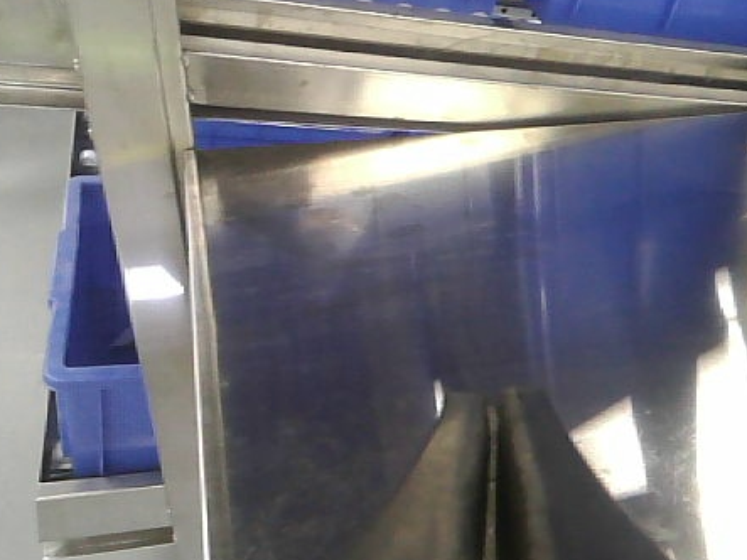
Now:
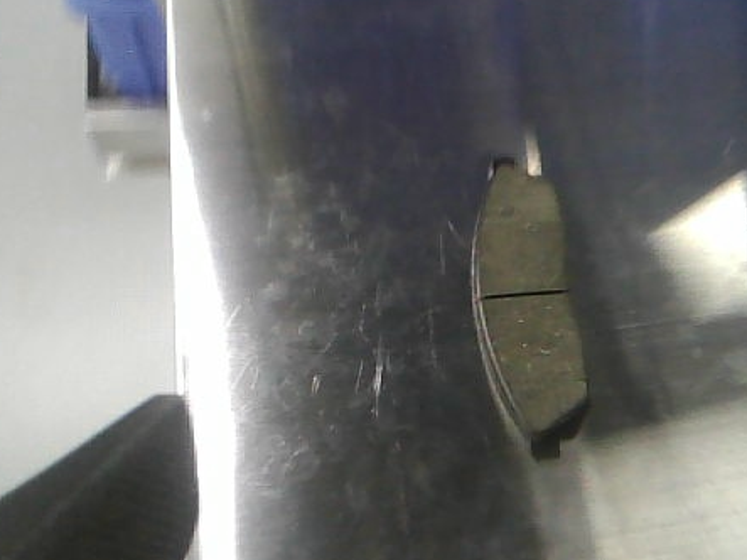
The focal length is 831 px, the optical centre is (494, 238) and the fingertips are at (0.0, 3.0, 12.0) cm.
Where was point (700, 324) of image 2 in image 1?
[611, 502]
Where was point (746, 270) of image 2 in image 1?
[639, 463]
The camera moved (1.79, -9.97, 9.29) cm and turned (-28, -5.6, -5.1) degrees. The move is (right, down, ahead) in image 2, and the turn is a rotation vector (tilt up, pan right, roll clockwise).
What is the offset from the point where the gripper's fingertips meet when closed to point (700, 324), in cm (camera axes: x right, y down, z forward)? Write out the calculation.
In image 1: (611, 502)
Lens distortion: small
Corrected for the turn = (611, 502) rotated by (28, 5.6, 5.1) degrees = (686, 100)
Shift in y = 100 - 324 = -224 px
Pixels from centre = 100 - 238 = -138 px
Depth = (focal length * move down - pixels from centre * move ahead) / shift = (831 * (-9.97) - (-138) * 9.29) / (-224) = (-8285.07 - (-1282.02)) / (-224) = -7003.05 / (-224) = 31.3 cm
Right of the camera = (x - centre x) * depth / focal length = (700 - 494) * 31.3 / 831 = 7.8 cm
Down from the camera = (y - centre y) * depth / focal length = (324 - 238) * 31.3 / 831 = 3.2 cm
From the fingertips = (right, down, depth) - fingertips = (7.8, 3.2, 31.3) - (0.0, 3.0, 12.0) = (7.8, 0.2, 19.3) cm
If I closed now, would that point be between the fingertips? no
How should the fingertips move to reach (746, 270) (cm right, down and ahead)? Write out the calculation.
In image 1: (639, 463)
Lens distortion: small
Corrected for the turn = (639, 463) rotated by (28, 5.6, 5.1) degrees = (721, 65)
Shift in y = 65 - 270 = -205 px
Pixels from centre = 65 - 238 = -173 px
Depth = (focal length * move down - pixels from centre * move ahead) / shift = (831 * (-9.97) - (-173) * 9.29) / (-205) = (-8285.07 - (-1607.17)) / (-205) = -6677.9 / (-205) = 32.6 cm
Right of the camera = (x - centre x) * depth / focal length = (746 - 494) * 32.6 / 831 = 9.9 cm
Down from the camera = (y - centre y) * depth / focal length = (270 - 238) * 32.6 / 831 = 1.3 cm
From the fingertips = (right, down, depth) - fingertips = (9.9, 1.3, 32.6) - (0.0, 3.0, 12.0) = (9.9, -1.7, 20.6) cm
If I closed now, would that point be between the fingertips? no
